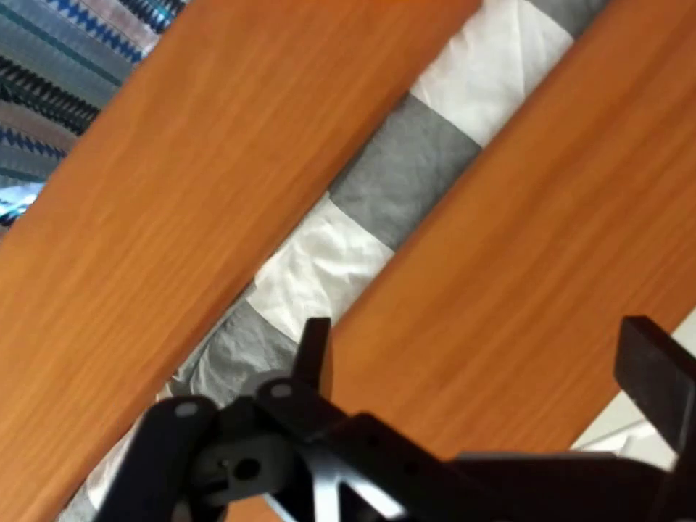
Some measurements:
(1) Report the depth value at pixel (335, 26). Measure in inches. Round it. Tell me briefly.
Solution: 12 inches from the camera.
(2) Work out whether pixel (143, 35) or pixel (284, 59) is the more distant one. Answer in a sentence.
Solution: I'd go with pixel (143, 35).
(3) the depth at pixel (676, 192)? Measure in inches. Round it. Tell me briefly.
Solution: Close to 10 inches.
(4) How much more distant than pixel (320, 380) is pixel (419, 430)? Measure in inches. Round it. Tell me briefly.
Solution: By about 6 inches.
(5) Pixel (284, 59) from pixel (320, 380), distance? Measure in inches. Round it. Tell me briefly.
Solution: Looks like 9 inches.
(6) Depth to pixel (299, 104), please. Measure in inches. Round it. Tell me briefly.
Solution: Roughly 12 inches from the viewpoint.
